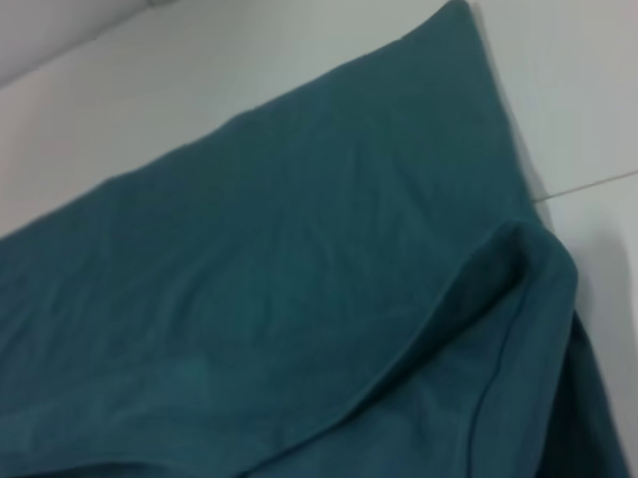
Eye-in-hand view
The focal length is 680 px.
1. The spot at pixel (572, 402) or the spot at pixel (62, 210), farther from camera?
The spot at pixel (62, 210)
2. Distance of the spot at pixel (5, 423) from the lens?
46.9 cm
3. Tell me the distance from the viewpoint to the spot at pixel (440, 141).
42.3 cm
4. Which of the two, the spot at pixel (57, 193) or the spot at pixel (340, 385), is further from the camera?
The spot at pixel (57, 193)
5. What's the distance between the spot at pixel (572, 402) and the spot at pixel (62, 210)?
53.1 cm
6. If I'm looking through this camera, how far away is the spot at pixel (124, 221)?
57.9 cm
7. Estimate, in the real 3D scene, the distance from the spot at pixel (5, 423) to the spot at pixel (440, 141).
34.5 cm
8. I need the actual distance from the spot at pixel (340, 385) to the spot at pixel (57, 193), not the on-screen one.
46.9 cm
